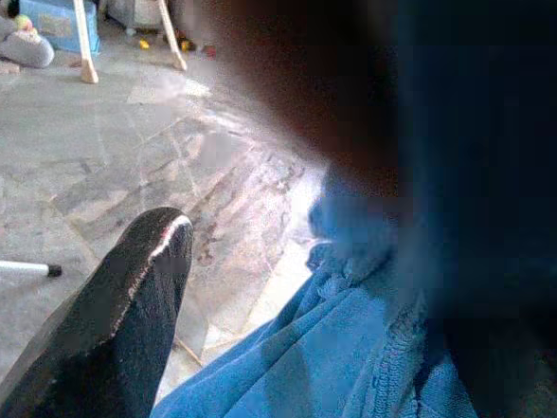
What depth does the camera see the blue cloth seen at (332, 363) at? Answer in millimetres. Leave out the unit.

88

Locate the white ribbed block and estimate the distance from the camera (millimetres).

not visible

